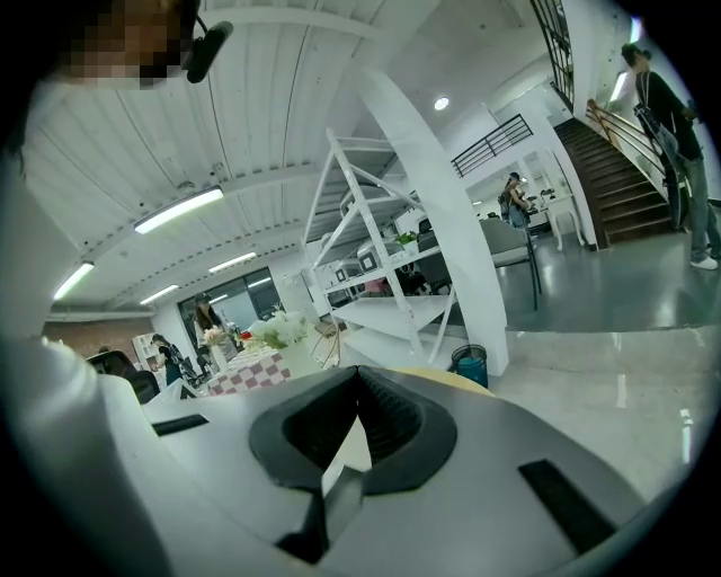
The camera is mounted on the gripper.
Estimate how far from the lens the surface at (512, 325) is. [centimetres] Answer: 98.5 cm
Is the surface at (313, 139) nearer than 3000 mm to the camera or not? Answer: yes
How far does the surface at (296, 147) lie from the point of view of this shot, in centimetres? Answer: 173.2 cm
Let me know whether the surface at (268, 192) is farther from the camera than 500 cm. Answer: no
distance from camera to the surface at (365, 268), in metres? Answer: 1.493 m
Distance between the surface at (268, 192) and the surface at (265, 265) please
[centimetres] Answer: 270.2 cm
